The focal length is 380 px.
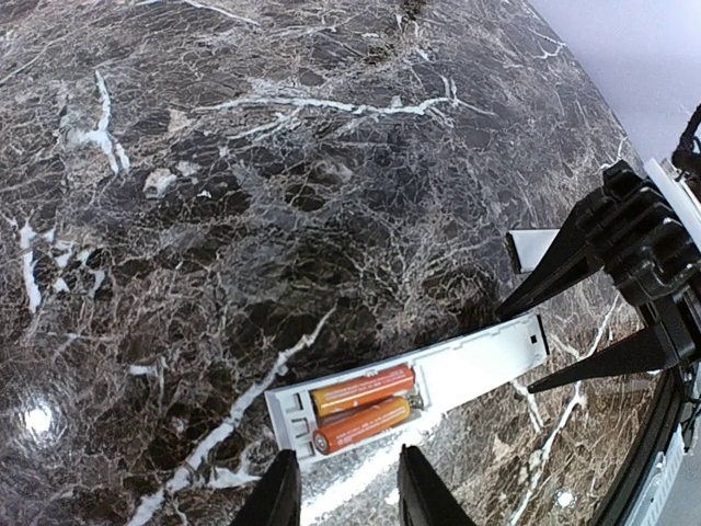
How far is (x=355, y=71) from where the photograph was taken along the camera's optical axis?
224 millimetres

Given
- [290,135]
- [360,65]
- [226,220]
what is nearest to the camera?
[226,220]

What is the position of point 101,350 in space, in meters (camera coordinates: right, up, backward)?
(-0.094, -0.034, -0.125)

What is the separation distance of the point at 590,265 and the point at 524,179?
0.11 metres

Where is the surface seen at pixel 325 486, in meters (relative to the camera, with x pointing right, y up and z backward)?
(-0.007, -0.095, -0.142)

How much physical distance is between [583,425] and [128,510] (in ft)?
0.91

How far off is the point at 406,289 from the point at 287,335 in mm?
66

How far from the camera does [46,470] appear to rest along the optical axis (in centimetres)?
10.0

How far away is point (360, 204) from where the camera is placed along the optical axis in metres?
0.19

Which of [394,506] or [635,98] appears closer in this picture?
[394,506]

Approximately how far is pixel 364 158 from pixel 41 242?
168mm

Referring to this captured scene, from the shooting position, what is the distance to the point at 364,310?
17.5 cm

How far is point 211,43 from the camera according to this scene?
0.19 metres

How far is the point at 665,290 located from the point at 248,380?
14.7 centimetres

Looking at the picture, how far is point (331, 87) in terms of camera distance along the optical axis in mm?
211

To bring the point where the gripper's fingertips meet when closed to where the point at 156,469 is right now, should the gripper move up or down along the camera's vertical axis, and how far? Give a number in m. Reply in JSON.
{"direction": "down", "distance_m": 0.025}

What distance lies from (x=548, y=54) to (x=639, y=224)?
0.46 meters

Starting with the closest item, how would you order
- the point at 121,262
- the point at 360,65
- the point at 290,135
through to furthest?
the point at 121,262 → the point at 290,135 → the point at 360,65

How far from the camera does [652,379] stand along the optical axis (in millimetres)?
274

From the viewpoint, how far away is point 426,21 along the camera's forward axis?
286mm

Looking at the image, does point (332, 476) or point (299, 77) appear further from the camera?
point (299, 77)

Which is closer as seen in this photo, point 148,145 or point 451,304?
point 148,145

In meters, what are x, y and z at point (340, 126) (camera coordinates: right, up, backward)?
(-0.001, 0.078, -0.203)

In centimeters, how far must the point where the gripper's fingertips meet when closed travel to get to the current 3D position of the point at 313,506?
6.8

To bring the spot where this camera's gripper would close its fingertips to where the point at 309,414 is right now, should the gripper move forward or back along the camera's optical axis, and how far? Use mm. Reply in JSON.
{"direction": "forward", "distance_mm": 35}

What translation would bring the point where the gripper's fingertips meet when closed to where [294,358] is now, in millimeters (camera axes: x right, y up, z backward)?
(-22, 14, -63)

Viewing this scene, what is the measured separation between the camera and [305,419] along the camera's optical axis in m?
0.13
